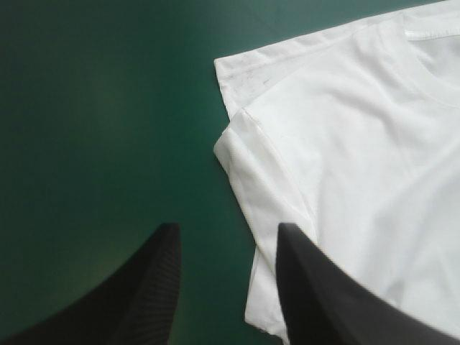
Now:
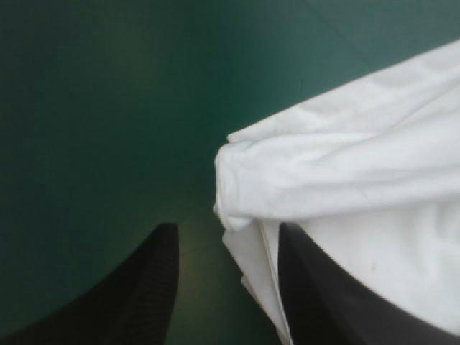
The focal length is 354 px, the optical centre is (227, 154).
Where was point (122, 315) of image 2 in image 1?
on the gripper
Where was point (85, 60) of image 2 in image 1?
[125, 39]
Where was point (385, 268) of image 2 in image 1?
[305, 162]
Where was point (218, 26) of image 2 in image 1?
[214, 25]
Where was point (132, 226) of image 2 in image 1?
[146, 141]
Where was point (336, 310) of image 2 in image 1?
on the gripper
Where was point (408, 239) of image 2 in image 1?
[318, 146]
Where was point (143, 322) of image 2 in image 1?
on the gripper
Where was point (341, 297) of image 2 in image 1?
on the gripper
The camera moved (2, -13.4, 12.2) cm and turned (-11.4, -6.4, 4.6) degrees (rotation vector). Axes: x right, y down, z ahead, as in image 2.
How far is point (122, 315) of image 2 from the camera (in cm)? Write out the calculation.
In image 1: it moves with the camera, so can't triangulate
Estimated depth: about 6.7 cm
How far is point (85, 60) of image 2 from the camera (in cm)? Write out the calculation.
In image 1: (125, 39)
Lens distortion: small
Without the rotation = (125, 39) rotated by (11.4, 6.4, -4.6) degrees = (148, -33)
Shift in y = -33 - 60 = -93 px
Pixels from centre = -33 - 154 = -187 px
Depth = (focal length * move down - pixels from centre * move ahead) / shift = (354 * (-13.4) - (-187) * 12.2) / (-93) = (-4743.6 - (-2281.4)) / (-93) = -2462.2 / (-93) = 26.5 cm
